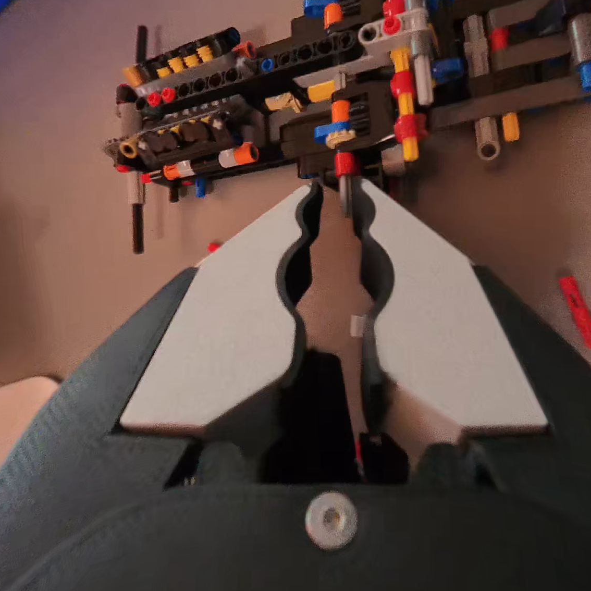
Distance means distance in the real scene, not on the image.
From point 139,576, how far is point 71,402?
0.032 m

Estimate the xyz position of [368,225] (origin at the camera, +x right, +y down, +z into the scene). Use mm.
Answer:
(20, -19, 106)

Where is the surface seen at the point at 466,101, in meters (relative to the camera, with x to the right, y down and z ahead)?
(0.060, -0.068, 0.132)

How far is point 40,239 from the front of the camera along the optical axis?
26.3cm

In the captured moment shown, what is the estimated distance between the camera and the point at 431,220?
0.505 ft

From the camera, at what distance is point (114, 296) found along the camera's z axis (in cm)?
23.4

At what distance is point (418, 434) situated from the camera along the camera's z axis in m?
0.071

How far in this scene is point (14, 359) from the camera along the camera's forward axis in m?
0.271

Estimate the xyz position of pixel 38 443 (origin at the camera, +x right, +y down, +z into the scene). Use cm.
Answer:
(-3.6, 2.0, 6.9)

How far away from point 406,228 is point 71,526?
0.084m

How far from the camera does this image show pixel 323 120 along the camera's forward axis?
5.97 inches

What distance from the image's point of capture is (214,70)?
0.554 ft

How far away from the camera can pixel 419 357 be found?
0.244 feet

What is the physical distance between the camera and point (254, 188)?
7.54 inches
